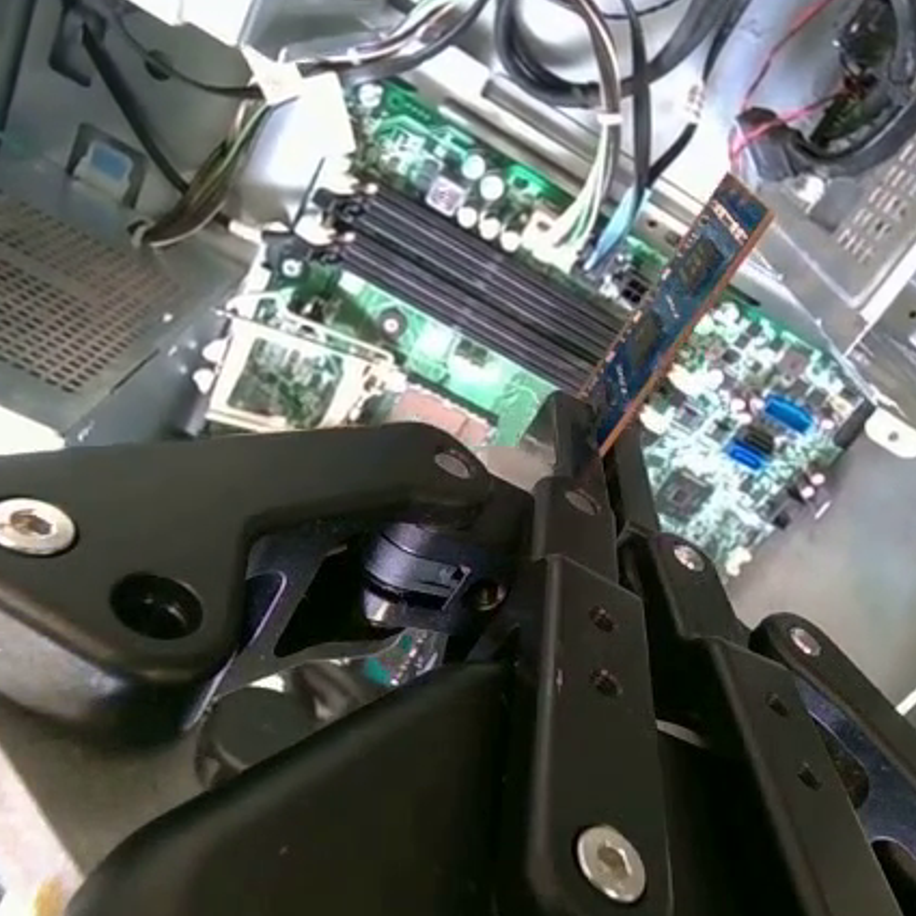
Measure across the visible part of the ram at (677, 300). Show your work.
Physical size: about 4.5 cm
Edge pixels: (597, 418), (751, 194)
Size in pixels = sqrt((751 - 597)^2 + (418 - 194)^2) = 272 px
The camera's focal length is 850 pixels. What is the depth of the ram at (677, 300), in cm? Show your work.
Depth = focal length * physical size / size in pixels = 850 * 4.5 / 272 = 14.1 cm
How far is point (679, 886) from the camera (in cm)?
7.2
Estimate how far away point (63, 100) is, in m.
0.311
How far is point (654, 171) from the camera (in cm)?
31.0
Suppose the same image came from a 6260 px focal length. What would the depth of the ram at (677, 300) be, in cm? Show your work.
Depth = focal length * physical size / size in pixels = 6260 * 4.5 / 272 = 103.6 cm
